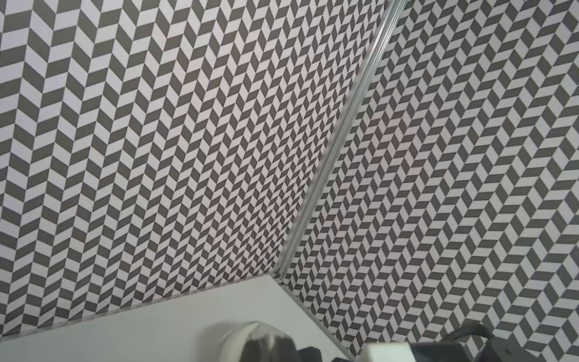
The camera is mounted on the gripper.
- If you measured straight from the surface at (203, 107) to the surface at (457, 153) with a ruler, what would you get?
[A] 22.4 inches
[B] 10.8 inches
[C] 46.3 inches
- A
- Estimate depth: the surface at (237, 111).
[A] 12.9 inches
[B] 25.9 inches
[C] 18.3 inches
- B
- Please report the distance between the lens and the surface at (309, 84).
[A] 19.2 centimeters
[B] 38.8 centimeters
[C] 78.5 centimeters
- C
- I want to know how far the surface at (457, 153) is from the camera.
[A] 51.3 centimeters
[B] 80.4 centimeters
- B
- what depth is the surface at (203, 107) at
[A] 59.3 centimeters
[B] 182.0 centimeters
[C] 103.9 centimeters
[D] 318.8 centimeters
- A
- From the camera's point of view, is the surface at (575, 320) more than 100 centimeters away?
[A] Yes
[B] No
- B
